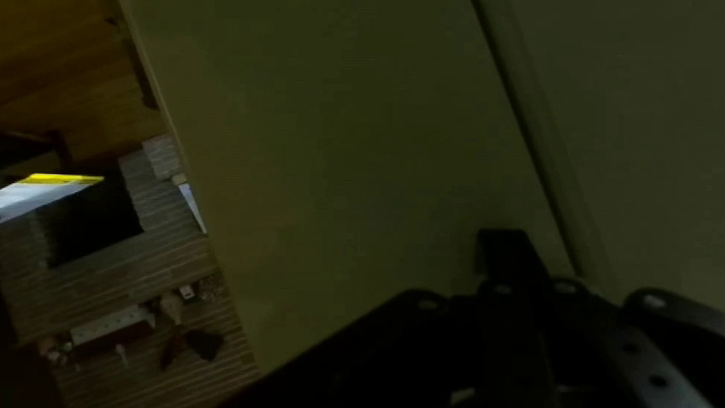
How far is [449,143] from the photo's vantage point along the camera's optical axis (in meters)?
0.16

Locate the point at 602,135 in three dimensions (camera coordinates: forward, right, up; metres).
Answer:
(0.157, 0.072, 0.021)

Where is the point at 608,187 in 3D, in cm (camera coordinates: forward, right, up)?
(15.7, 7.4, 0.5)

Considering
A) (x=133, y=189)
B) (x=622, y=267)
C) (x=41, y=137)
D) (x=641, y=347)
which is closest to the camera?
(x=641, y=347)

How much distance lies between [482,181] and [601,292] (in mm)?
49

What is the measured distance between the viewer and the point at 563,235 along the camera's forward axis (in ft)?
0.53

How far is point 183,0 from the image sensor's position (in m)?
0.17

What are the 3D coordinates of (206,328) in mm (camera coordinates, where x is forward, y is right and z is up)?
(4555, -1256, -1010)

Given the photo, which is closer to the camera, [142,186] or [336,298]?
[336,298]

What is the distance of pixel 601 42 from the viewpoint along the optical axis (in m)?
0.15

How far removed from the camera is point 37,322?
444.1cm

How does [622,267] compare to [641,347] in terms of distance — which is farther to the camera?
[622,267]

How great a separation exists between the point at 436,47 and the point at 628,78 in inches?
2.28

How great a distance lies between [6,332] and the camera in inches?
175.08

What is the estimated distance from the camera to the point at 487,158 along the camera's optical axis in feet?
0.53

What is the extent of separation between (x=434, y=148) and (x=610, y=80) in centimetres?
5.6

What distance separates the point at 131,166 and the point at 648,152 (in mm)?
4709

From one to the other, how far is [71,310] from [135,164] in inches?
48.90

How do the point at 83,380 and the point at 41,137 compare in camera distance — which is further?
the point at 83,380

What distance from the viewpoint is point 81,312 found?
446.1cm

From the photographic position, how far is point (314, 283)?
6.70 inches

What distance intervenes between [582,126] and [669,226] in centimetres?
4.0

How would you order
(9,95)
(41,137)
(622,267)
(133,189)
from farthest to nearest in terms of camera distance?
(133,189), (41,137), (9,95), (622,267)
